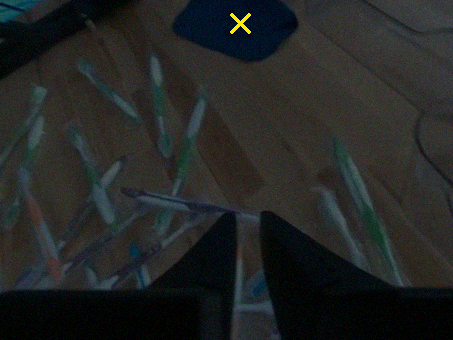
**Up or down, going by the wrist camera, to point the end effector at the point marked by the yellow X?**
up

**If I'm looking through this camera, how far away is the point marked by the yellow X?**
42.5 cm

